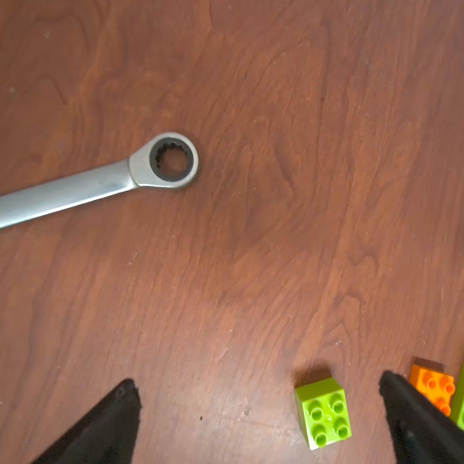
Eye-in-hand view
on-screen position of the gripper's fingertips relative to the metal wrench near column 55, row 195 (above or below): Below.
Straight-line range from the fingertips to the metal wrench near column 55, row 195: 0.173 metres.
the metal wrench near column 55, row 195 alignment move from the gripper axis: 0.136 metres left and 0.032 metres up.
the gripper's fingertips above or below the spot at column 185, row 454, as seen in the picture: Above.
